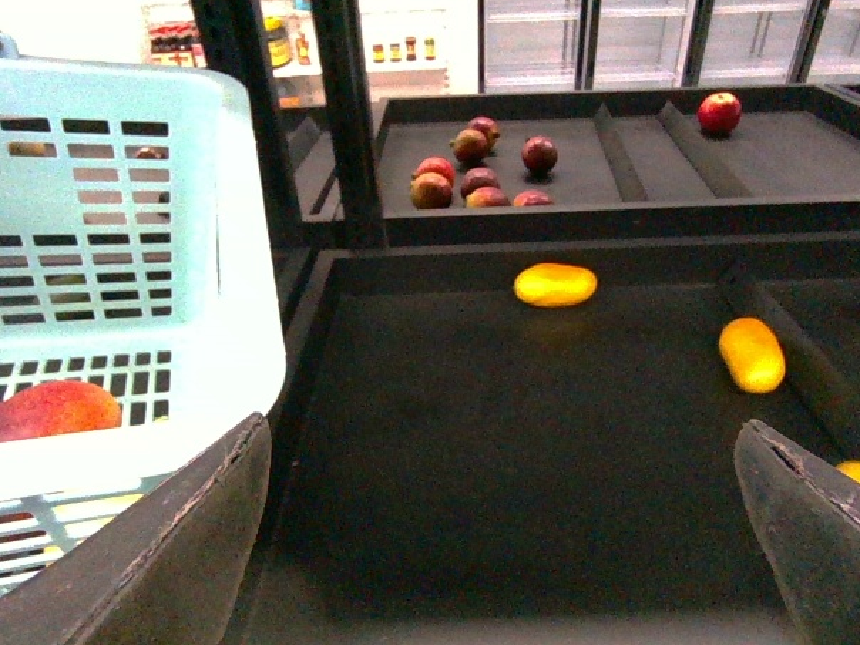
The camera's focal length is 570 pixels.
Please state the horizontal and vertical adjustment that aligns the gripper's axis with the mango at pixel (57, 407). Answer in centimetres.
23.1 centimetres left and 13.5 centimetres down.
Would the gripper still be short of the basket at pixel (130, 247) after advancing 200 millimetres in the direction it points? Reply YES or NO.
YES.
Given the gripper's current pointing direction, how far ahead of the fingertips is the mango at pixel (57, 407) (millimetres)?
168 millimetres.
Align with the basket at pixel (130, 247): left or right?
Left.
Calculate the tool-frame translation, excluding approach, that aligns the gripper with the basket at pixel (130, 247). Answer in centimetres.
22.8 centimetres left and 8.3 centimetres down.
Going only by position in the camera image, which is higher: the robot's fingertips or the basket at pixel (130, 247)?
The basket at pixel (130, 247).
